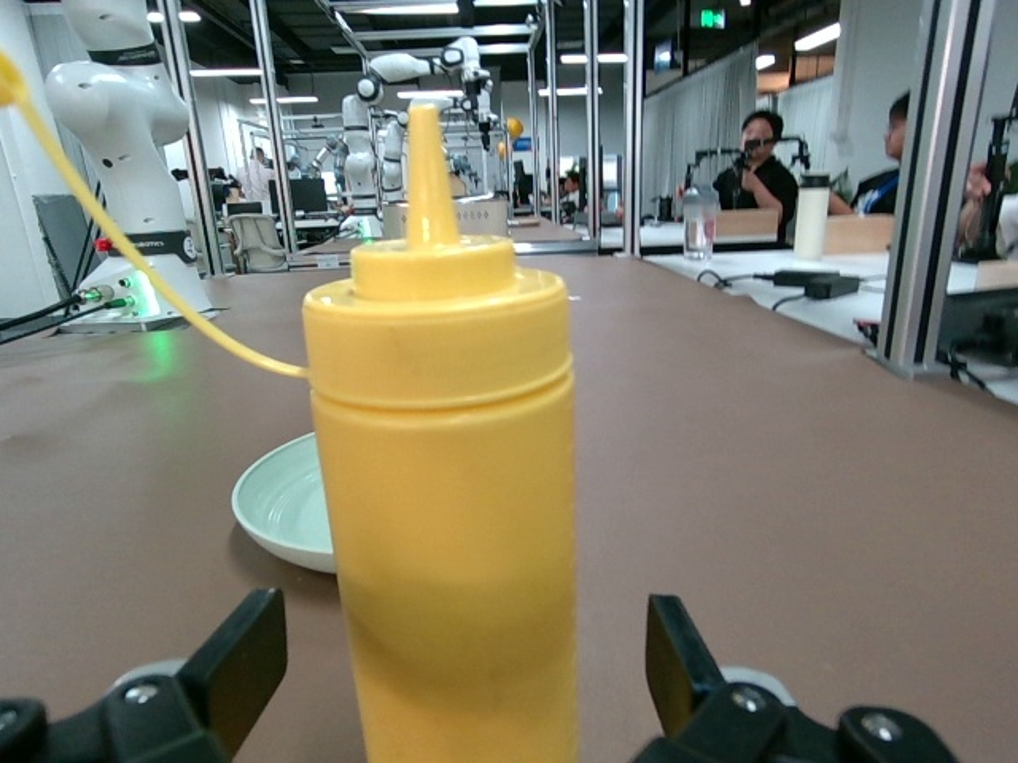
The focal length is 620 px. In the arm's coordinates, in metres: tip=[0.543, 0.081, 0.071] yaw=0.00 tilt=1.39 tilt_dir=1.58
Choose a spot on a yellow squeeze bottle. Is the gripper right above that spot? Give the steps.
Yellow squeeze bottle: pixel (442, 525)
Going straight down, the gripper lands at: (472, 608)
Offset right in the image ≈ -0.002 m
Offset up in the image ≈ -0.026 m, ignoring height (the point only appears above the landing spot because of the viewpoint)
Image right, in the arm's axes = (cos(yaw), sin(yaw)) = (cos(0.00), sin(0.00)) = (1.000, 0.000)
Image up, in the arm's axes = (-sin(yaw), cos(yaw)) = (0.000, 1.000)
Move = offset right × image right + offset up × image up = -0.002 × (1.000, 0.000) + (-0.026) × (0.000, 1.000) = (-0.002, -0.026) m
New position = tip + move = (0.543, 0.081) + (-0.002, -0.026) = (0.541, 0.055) m
Length of the move = √((-0.002)² + (-0.026)²) = 0.026 m
Lined up (within 0.02 m)? 0.026 ≥ 0.02, so no
